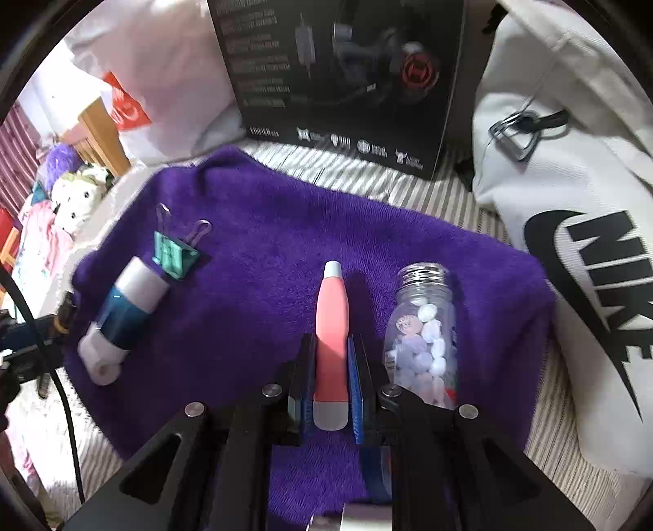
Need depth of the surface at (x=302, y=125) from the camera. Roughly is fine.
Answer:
204 millimetres.
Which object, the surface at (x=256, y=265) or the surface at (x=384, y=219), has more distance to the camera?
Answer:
The surface at (x=256, y=265).
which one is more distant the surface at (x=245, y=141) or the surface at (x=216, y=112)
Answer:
The surface at (x=245, y=141).
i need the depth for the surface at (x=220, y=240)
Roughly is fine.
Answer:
175 millimetres.
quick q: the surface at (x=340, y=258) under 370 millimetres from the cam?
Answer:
Yes.
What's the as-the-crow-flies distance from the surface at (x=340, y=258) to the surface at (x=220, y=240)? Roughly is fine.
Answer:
93 millimetres.
